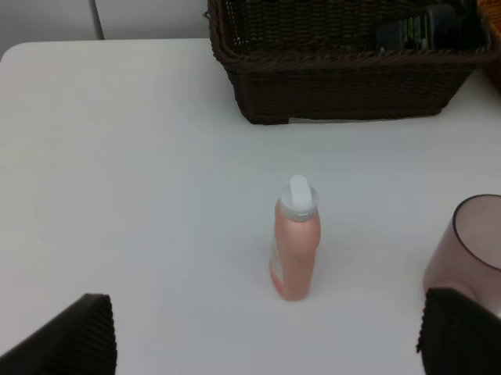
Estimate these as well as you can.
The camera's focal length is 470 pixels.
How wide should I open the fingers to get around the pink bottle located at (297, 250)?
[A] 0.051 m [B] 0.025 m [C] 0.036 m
[C] 0.036 m
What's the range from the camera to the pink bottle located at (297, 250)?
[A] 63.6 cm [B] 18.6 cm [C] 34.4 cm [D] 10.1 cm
[C] 34.4 cm
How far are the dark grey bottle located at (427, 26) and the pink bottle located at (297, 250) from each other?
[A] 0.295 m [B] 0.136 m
[A] 0.295 m
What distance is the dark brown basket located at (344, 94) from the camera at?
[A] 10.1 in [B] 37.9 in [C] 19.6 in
[C] 19.6 in
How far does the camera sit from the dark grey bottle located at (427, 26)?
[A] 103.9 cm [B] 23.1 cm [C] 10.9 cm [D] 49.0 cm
[D] 49.0 cm
